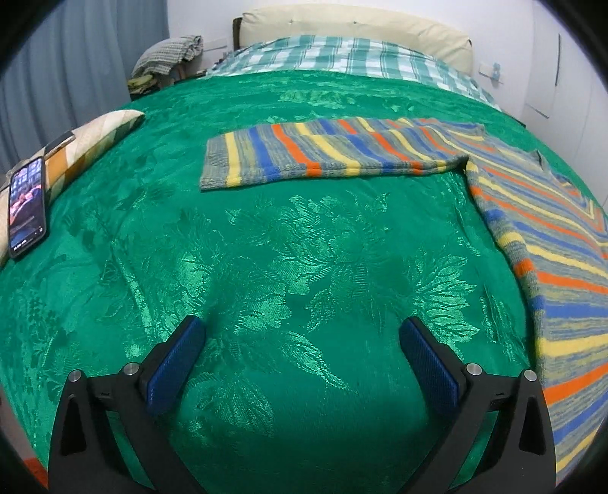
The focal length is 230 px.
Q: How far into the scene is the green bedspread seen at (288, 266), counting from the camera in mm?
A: 116 millimetres
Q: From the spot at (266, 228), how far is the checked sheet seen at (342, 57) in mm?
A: 1303 millimetres
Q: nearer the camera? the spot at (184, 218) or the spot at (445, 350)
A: The spot at (445, 350)
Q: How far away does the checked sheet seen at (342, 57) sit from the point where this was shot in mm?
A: 908 millimetres
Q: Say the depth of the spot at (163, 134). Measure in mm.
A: 264 millimetres
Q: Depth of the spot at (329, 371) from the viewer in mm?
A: 82 millimetres
